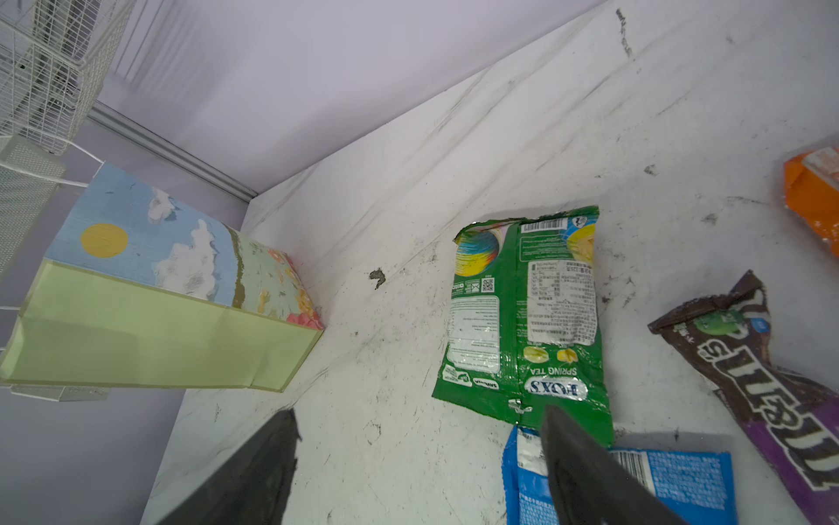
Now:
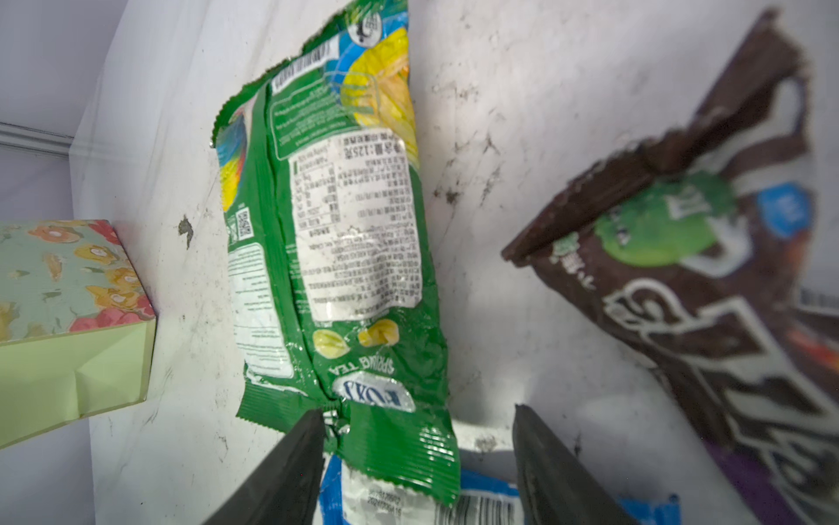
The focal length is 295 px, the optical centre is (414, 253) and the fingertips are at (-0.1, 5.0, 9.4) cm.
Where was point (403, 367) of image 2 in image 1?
[582, 373]
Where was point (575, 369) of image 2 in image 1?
[675, 394]
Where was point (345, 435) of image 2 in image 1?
[527, 414]
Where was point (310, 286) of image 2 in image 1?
[532, 322]
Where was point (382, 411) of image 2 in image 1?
[559, 399]
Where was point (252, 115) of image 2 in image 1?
[505, 237]
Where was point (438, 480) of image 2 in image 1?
[599, 438]
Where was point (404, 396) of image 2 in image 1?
[582, 388]
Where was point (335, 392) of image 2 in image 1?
[523, 387]
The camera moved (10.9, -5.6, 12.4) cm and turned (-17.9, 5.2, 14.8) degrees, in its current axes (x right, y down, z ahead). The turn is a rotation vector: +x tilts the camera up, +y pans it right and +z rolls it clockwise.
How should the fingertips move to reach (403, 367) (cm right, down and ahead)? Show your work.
In image 1: (582, 373)
Lens distortion: small
Corrected for the turn = (582, 373) rotated by (17.9, -5.2, -14.8) degrees = (552, 235)
Disparity in x = 552 - 403 = 149 px
Pixels from centre = 552 - 414 = 138 px
Depth = (focal length * move right - pixels from centre * move ahead) / disparity = (295 * 10.9 - 138 * 12.4) / 149 = (3215.5 - 1711.2) / 149 = 1504.3 / 149 = 10.1 cm
Right of the camera ~ -0.4 cm
Down from the camera ~ 3.7 cm
Offset = (right, down, depth) - fingertips = (-0.4, 3.7, 10.1) - (-0.1, 5.0, 9.4) = (-0.3, -1.3, 0.7) cm
If I closed now, would that point be between the fingertips? maybe
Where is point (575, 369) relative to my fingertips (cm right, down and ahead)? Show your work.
In image 1: (675, 394)
Lens distortion: small
Corrected for the turn = (675, 394) rotated by (17.9, -5.2, -14.8) degrees = (630, 230)
Disparity in y = 230 - 369 = -139 px
Pixels from centre = 230 - 253 = -23 px
Depth = (focal length * move down - pixels from centre * move ahead) / disparity = (295 * (-5.6) - (-23) * 12.4) / (-139) = (-1652 - (-285.2)) / (-139) = -1366.8 / (-139) = 9.8 cm
Right of the camera ~ 5.4 cm
Down from the camera ~ 3.6 cm
Offset = (right, down, depth) - fingertips = (5.4, 3.6, 9.8) - (-0.1, 5.0, 9.4) = (5.5, -1.4, 0.4) cm
If I closed now, would that point be between the fingertips? no
